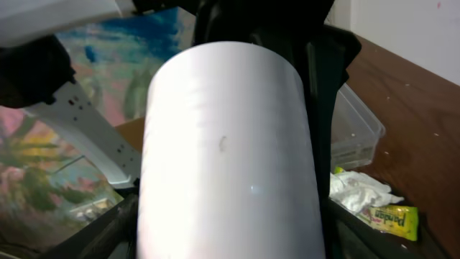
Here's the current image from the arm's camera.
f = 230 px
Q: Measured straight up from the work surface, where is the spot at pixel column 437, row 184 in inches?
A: Roughly 0.0 inches
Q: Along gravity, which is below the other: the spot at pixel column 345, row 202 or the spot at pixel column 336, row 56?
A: The spot at pixel column 345, row 202
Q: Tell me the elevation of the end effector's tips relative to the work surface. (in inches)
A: Roughly 14.5 inches
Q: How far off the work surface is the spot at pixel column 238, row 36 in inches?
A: Roughly 16.2 inches
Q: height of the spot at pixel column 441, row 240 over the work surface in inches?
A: Roughly 0.0 inches
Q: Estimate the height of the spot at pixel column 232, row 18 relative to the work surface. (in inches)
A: Roughly 16.6 inches
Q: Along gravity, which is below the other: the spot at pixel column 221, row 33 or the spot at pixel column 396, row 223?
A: The spot at pixel column 396, row 223
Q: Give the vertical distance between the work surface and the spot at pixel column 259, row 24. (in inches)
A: Roughly 16.3 inches
